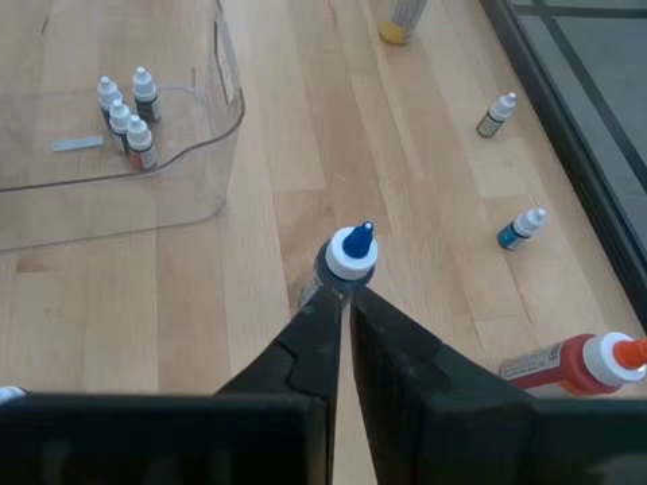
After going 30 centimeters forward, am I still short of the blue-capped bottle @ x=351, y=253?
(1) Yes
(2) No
(2)
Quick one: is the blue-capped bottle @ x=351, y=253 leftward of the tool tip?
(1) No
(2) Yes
(1)
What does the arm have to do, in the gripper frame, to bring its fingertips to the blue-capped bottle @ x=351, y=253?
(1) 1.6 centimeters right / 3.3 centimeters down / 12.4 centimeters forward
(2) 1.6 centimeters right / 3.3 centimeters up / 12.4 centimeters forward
(1)
